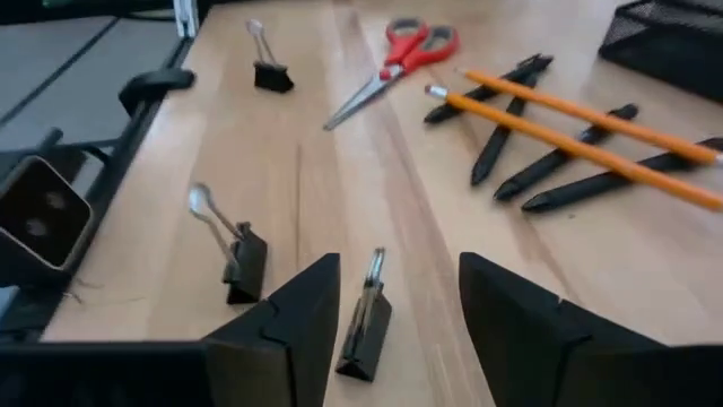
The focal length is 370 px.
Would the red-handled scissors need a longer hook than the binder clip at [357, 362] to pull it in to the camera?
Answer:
yes
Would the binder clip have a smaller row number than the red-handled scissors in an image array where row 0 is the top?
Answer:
no
